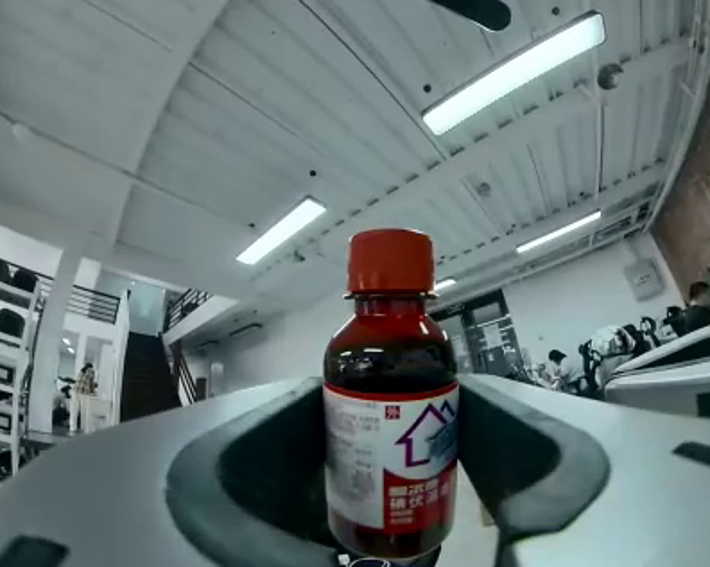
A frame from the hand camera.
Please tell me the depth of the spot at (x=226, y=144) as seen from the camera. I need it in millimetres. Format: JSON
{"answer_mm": 1752}
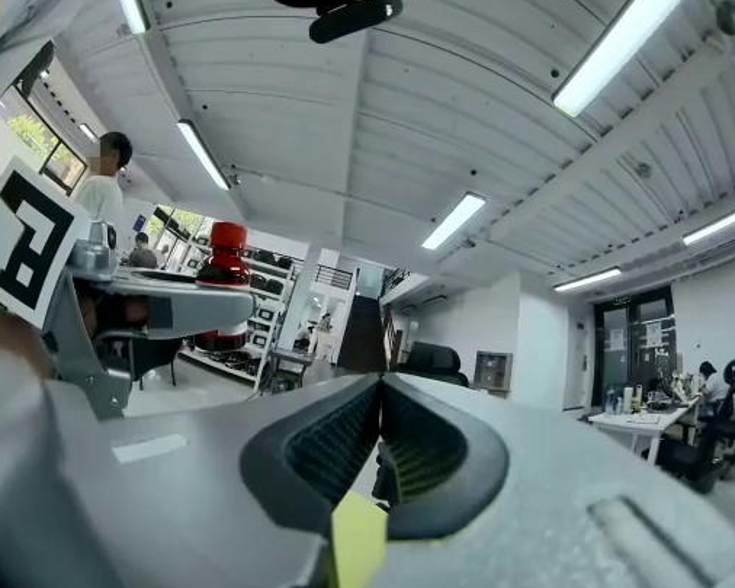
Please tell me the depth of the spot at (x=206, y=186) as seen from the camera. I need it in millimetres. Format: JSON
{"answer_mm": 3052}
